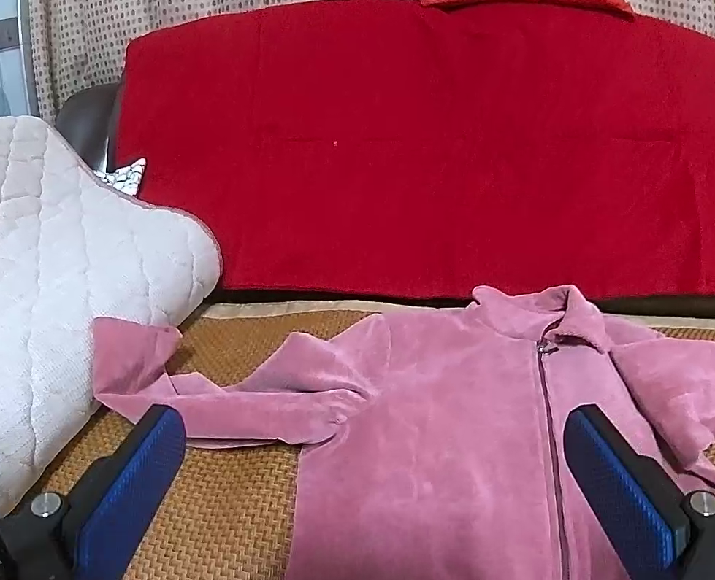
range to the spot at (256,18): 80.4 centimetres
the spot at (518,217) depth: 69.6 centimetres
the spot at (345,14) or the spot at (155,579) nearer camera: the spot at (155,579)
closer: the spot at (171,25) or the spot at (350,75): the spot at (350,75)
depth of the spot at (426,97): 73.4 centimetres
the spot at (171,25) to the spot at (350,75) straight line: 60.2 centimetres
